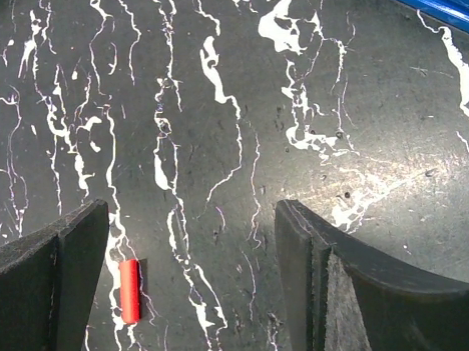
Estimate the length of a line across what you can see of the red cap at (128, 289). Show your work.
True span ≈ 4.2 cm
Edges: (128, 260), (130, 323)
Apparent span = √((130 - 128)² + (323 - 260)²) = 63 px
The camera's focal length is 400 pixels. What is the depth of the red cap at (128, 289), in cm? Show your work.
Distance from the camera = focal length · true span / apparent span = 400 · 4.2 / 63 = 26.7 cm
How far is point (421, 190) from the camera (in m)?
0.219
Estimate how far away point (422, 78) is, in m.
0.228
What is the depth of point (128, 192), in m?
0.291
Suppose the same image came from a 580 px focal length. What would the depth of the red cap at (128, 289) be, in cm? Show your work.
Distance from the camera = focal length · true span / apparent span = 580 · 4.2 / 63 = 38.7 cm
